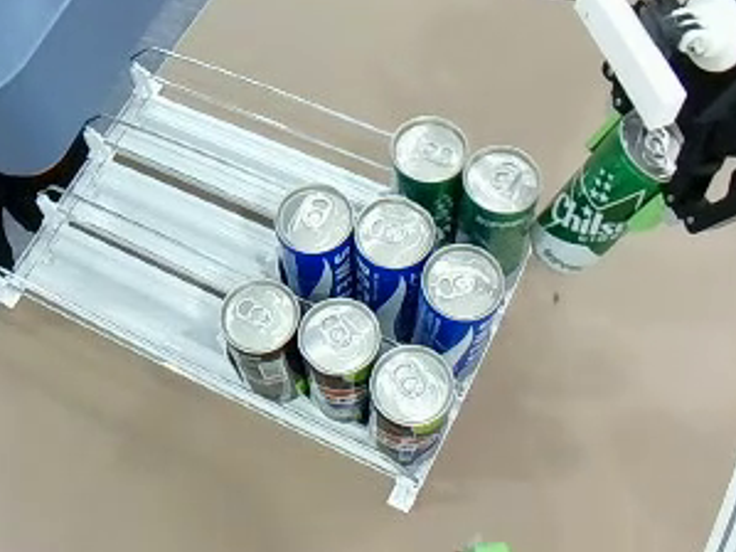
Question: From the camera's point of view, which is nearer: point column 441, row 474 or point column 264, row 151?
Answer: point column 441, row 474

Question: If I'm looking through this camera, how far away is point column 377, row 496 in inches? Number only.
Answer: 24.9

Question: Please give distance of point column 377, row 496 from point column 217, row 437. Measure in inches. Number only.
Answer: 5.0

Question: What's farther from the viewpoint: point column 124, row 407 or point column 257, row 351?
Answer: point column 124, row 407

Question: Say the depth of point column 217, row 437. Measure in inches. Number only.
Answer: 25.5

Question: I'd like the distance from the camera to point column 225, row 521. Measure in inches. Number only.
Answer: 24.5

